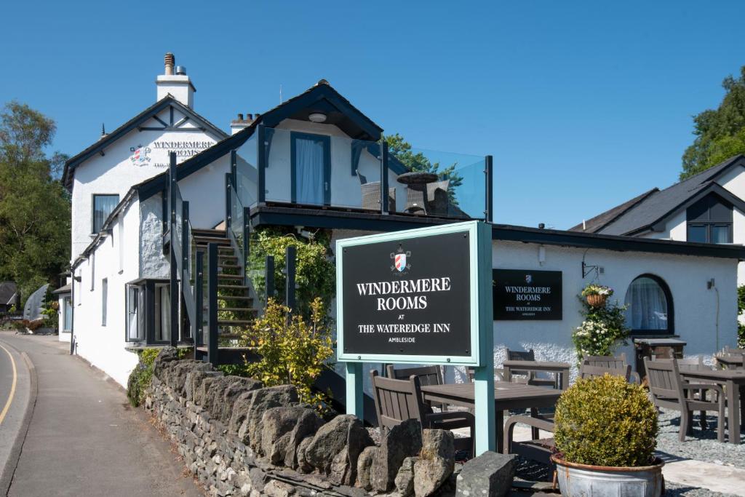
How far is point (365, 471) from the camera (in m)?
4.31
